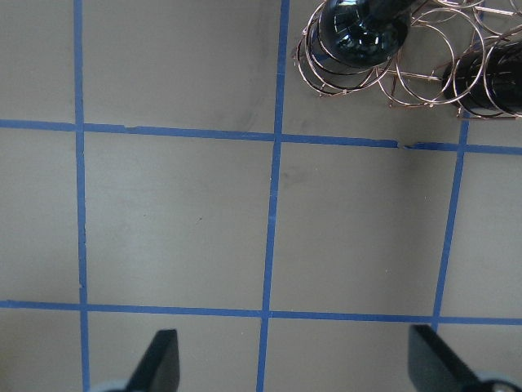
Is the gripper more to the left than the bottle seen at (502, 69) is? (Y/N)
Y

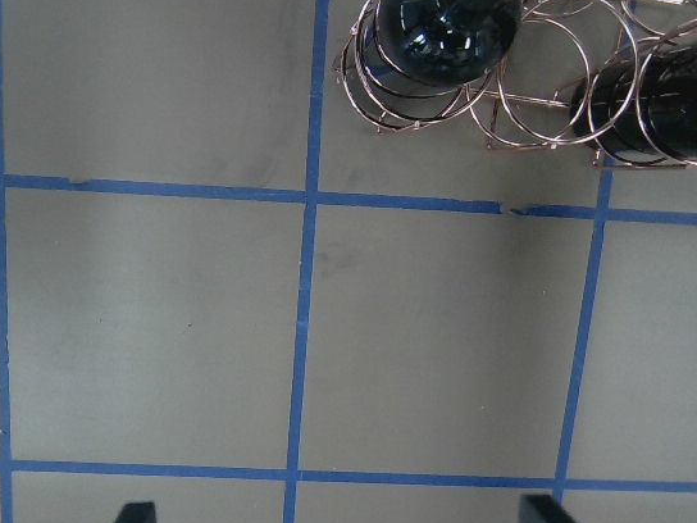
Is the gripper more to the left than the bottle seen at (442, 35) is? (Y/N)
Y

